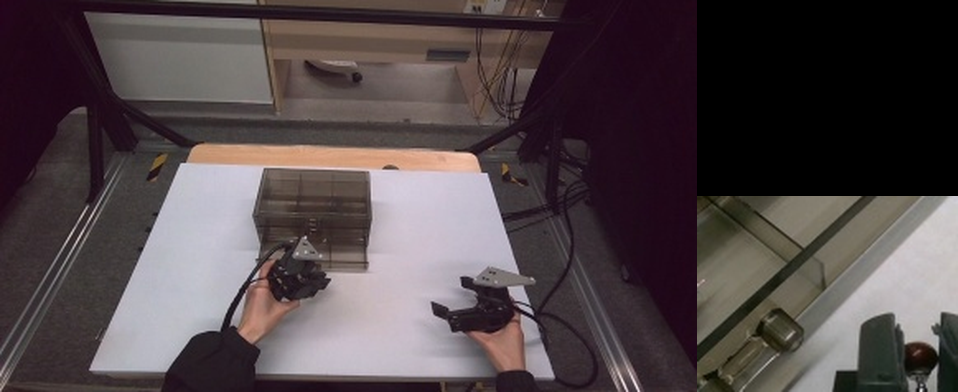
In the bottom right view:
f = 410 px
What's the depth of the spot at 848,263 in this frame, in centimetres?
About 14.4 cm from the camera.
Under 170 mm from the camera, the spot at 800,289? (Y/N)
Y.
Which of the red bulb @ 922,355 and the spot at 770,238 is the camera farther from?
The spot at 770,238, I'd say.
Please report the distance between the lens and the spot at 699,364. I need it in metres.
The camera is 0.103 m from the spot at 699,364.
